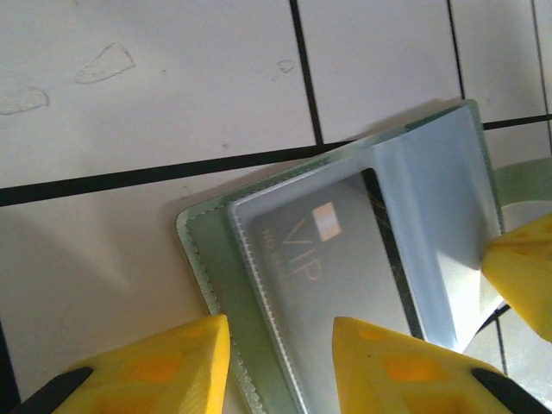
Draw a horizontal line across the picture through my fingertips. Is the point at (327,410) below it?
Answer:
Yes.
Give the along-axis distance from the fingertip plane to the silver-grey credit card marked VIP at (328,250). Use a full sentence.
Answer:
Counting only the direction the gripper points, the silver-grey credit card marked VIP at (328,250) is ahead of the jaw tips by 0.9 inches.
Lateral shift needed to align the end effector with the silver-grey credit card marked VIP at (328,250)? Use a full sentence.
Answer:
Relative to the jaws, the side-to-side position of the silver-grey credit card marked VIP at (328,250) is 0.6 inches to the right.
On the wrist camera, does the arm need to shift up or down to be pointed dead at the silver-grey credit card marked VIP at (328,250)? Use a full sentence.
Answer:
To aim directly at the silver-grey credit card marked VIP at (328,250), the end effector must shift, in its own camera frame, up.
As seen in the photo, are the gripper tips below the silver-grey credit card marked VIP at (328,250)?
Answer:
Yes.
